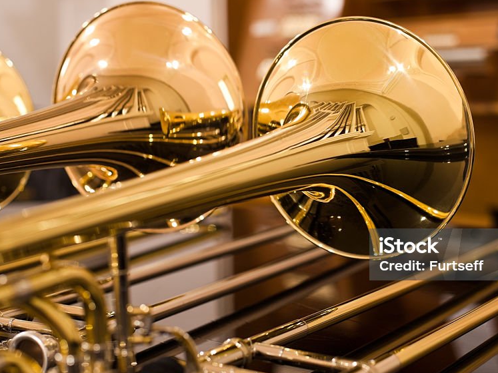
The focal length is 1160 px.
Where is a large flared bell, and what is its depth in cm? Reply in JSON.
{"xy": [389, 124], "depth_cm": 88.6}
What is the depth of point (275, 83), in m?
0.935
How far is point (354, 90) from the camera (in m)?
0.897
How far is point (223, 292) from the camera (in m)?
1.068
